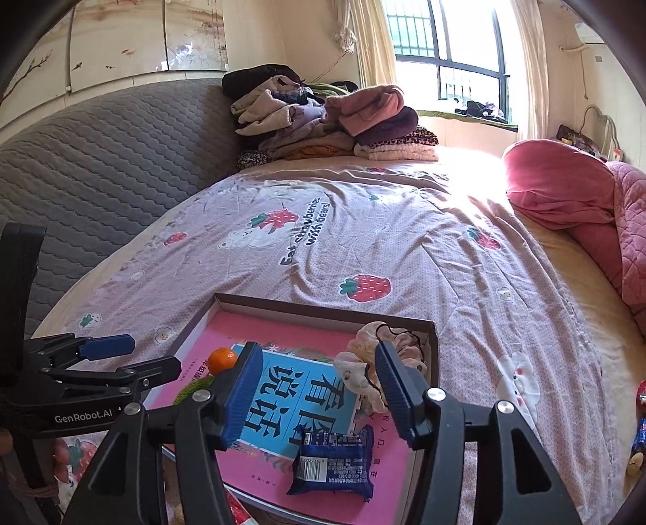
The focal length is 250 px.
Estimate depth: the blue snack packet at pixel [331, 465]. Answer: Around 16 cm
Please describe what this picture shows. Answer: The picture shows black gripper jaws with blue tips in front of a tray of small items on a bed, with folded clothes piled near a window in the background.
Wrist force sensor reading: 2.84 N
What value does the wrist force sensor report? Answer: The wrist force sensor reports 2.84 N.
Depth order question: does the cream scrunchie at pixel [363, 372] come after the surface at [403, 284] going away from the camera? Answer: Nope
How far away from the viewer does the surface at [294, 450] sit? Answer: Around 19 cm
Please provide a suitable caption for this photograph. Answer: A gripper reaches towards a tray of assorted items in a sunlit bedroom.
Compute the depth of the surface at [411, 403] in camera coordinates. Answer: Around 8 cm
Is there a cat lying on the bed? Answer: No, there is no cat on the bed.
